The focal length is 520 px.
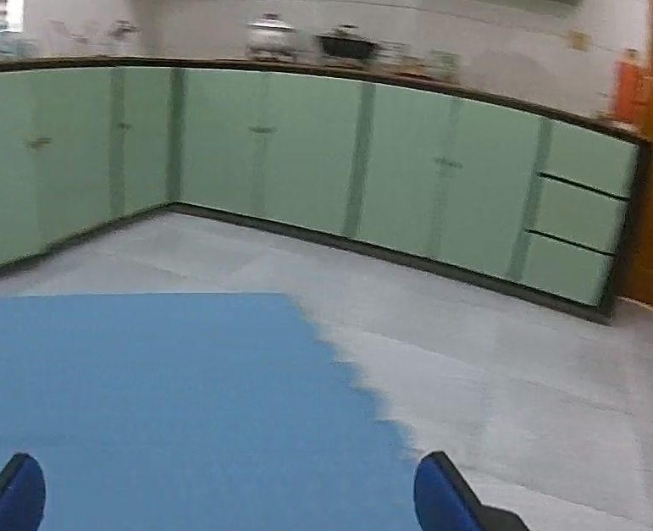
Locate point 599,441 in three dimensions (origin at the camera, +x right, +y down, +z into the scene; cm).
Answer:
(75.6, 43.8, 121.3)

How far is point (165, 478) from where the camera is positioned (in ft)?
0.85

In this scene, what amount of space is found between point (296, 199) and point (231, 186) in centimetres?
33.3

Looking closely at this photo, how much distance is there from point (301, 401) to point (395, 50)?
2.03 metres

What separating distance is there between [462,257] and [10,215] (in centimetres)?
175.7

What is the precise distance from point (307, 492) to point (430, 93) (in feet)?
6.38

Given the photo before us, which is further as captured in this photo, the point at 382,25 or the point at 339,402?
the point at 382,25

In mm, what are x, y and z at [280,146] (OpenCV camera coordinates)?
(-191, -532, 2278)

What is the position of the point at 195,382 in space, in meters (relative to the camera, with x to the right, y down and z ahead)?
(-0.091, 0.082, 0.350)

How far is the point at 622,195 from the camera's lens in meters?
1.81

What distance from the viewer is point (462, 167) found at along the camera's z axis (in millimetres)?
2024

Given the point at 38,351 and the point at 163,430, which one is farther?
the point at 38,351

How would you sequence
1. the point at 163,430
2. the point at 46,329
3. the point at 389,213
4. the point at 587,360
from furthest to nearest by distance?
the point at 389,213, the point at 587,360, the point at 46,329, the point at 163,430

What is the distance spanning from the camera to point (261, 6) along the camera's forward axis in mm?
2650

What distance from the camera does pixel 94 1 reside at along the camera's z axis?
231.0 cm

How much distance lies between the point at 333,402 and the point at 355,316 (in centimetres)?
135.1

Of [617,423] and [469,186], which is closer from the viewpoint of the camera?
[617,423]

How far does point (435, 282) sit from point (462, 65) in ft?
3.67

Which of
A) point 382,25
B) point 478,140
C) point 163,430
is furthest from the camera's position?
point 382,25

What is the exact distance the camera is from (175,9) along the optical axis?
2814 millimetres

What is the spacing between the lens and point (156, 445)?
0.933ft

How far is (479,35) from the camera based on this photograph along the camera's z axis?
2326mm

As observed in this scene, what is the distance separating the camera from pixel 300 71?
214.4cm
